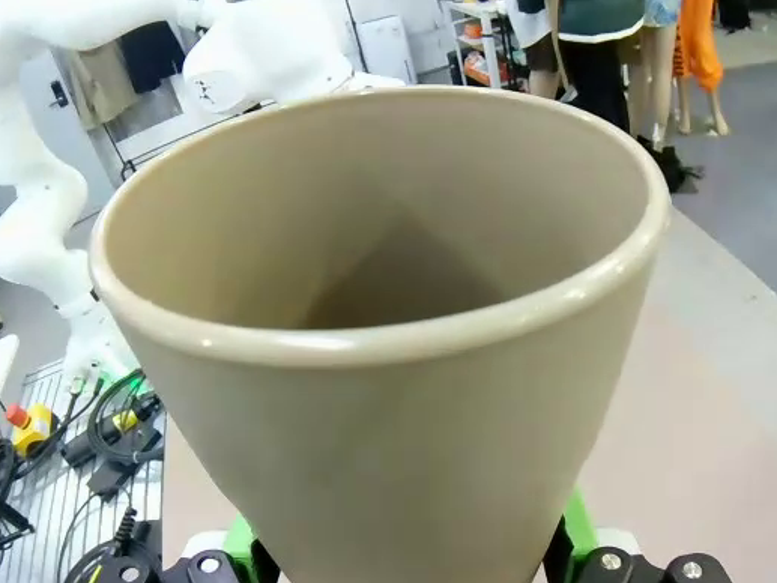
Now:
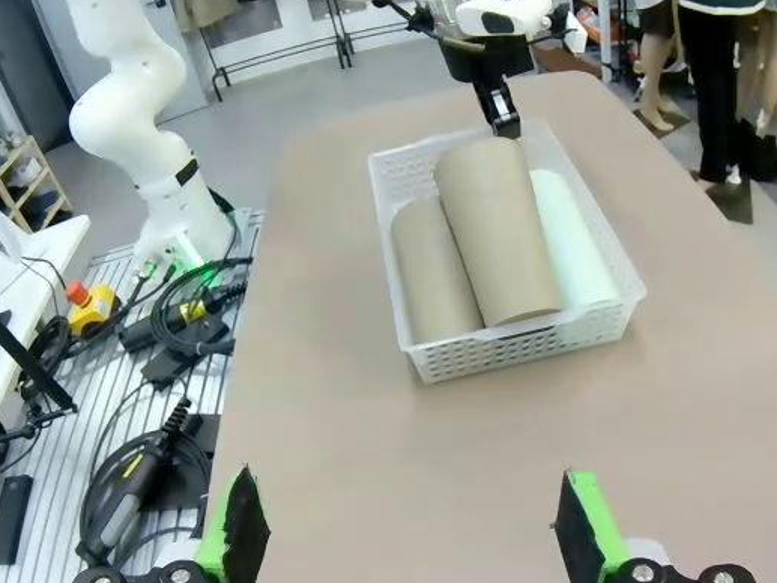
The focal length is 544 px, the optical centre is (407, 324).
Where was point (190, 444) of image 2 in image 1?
[142, 549]
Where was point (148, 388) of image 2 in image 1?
[95, 500]
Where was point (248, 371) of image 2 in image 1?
[181, 478]
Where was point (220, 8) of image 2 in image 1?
[120, 101]
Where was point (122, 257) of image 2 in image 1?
[53, 373]
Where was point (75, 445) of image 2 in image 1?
[38, 563]
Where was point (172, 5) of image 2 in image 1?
[74, 103]
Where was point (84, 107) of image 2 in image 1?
out of view
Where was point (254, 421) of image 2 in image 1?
[193, 524]
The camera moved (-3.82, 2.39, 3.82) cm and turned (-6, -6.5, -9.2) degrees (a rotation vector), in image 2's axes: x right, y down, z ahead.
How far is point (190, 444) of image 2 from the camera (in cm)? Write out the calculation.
In image 1: (142, 549)
Lens distortion: too large to triangulate
Estimated depth ~ 65.5 cm
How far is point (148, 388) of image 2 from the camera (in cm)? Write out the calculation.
In image 1: (95, 500)
Lens distortion: too large to triangulate
Estimated depth ~ 76.1 cm
